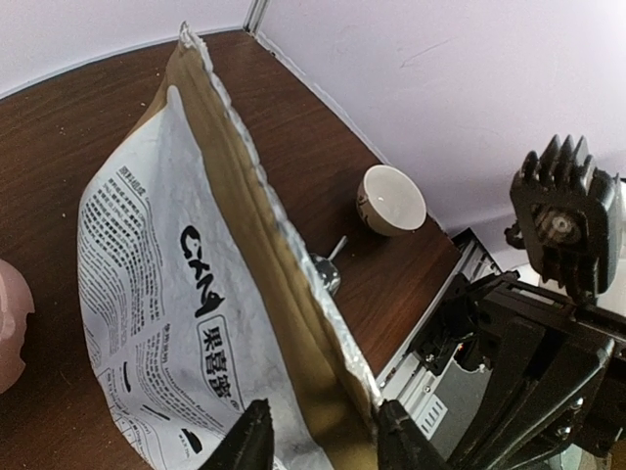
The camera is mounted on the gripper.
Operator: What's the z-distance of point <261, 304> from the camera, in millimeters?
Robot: It's 112 mm away.
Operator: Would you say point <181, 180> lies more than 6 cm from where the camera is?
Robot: Yes.
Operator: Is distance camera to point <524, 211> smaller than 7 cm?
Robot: No.
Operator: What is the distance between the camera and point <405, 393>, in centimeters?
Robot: The depth is 41.6 cm.
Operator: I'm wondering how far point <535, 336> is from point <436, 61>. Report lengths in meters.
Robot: My estimate is 0.549 m.
